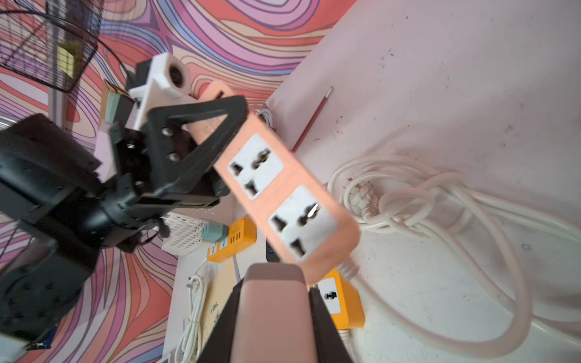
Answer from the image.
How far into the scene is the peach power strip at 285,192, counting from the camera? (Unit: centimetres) 14.4 cm
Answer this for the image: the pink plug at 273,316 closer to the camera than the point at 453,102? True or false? true
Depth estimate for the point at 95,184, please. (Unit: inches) 7.5 in
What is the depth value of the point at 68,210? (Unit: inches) 7.4 in
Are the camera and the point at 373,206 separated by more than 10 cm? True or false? true
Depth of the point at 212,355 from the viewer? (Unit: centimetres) 6.1 cm
